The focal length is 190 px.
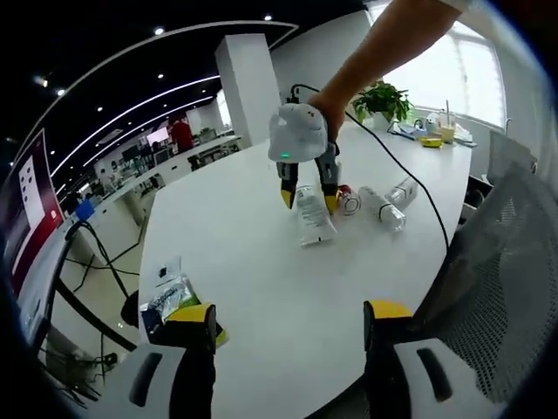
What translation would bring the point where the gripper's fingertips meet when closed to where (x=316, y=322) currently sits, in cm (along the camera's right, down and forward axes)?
(3.5, 6.2, 5.2)

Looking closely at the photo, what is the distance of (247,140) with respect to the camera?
284.6cm

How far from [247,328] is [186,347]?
143 mm

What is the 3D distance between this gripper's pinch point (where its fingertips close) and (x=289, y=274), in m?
0.119

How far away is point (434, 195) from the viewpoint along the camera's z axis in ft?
1.021

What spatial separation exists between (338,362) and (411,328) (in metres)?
0.108

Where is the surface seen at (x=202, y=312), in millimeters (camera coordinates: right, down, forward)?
(-48, 54, 87)

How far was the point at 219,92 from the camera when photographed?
4.573 metres

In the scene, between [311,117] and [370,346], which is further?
[311,117]

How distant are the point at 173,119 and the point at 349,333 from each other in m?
6.466

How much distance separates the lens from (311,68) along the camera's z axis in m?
2.405

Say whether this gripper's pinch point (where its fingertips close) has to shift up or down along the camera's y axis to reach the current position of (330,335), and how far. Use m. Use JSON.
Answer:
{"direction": "down", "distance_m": 0.070}

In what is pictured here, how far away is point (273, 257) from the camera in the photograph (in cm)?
27.3

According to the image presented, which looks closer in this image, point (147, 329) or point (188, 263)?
point (147, 329)

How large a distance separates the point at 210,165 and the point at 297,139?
865 millimetres

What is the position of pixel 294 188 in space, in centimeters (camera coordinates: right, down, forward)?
(1.4, -5.7, 33.8)

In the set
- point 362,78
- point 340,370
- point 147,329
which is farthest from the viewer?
point 362,78

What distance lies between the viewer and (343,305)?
0.186m

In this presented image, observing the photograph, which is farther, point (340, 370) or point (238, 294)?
point (238, 294)

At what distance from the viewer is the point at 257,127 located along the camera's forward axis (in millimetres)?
2728

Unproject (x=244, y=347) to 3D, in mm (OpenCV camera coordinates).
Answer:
(-46, 141, 161)

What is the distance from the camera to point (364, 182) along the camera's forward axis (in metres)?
0.415

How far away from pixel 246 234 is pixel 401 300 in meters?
0.275

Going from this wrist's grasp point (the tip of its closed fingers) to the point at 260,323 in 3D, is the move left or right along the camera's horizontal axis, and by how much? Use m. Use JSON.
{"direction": "left", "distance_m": 0.028}

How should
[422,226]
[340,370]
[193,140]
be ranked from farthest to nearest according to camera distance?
[193,140], [422,226], [340,370]

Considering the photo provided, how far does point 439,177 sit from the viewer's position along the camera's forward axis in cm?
36.5

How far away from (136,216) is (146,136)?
318.5 cm
